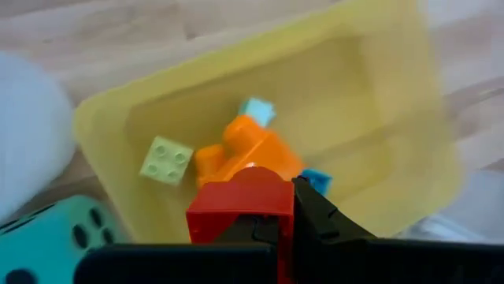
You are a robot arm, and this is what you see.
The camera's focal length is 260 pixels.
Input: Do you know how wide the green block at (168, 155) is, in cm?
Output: Around 3.2 cm
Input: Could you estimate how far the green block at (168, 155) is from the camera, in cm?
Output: Around 20.4 cm
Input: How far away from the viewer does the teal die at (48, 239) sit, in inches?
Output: Around 5.8 in
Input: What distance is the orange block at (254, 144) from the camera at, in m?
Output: Around 0.177 m
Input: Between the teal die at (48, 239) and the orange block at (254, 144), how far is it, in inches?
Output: Around 5.4 in
